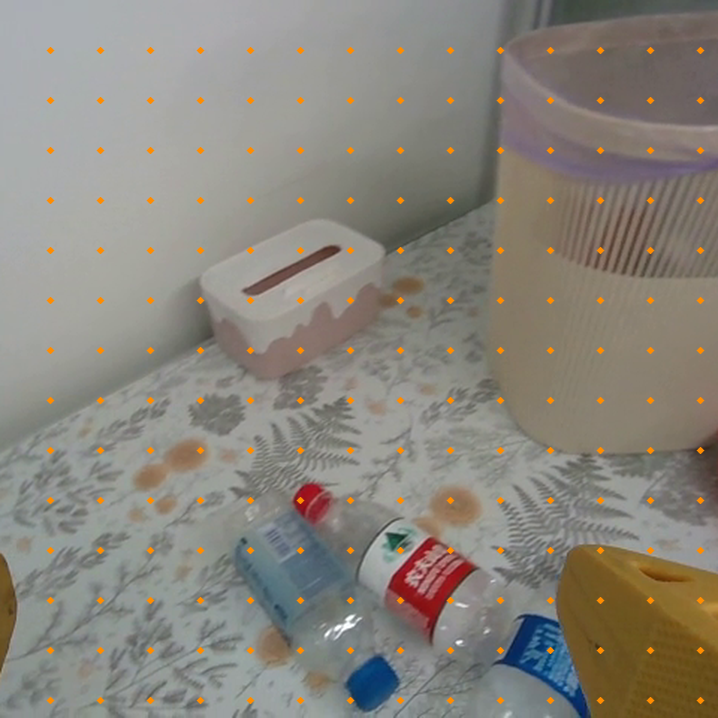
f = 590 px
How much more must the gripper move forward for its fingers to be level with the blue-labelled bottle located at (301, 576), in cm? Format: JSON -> {"answer_cm": 23.5}
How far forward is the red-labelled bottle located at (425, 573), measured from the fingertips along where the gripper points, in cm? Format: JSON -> {"answer_cm": 22.1}
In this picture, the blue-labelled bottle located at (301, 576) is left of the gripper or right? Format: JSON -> {"answer": "right"}
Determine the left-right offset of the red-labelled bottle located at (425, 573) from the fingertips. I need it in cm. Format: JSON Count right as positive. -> {"right_cm": 9.6}
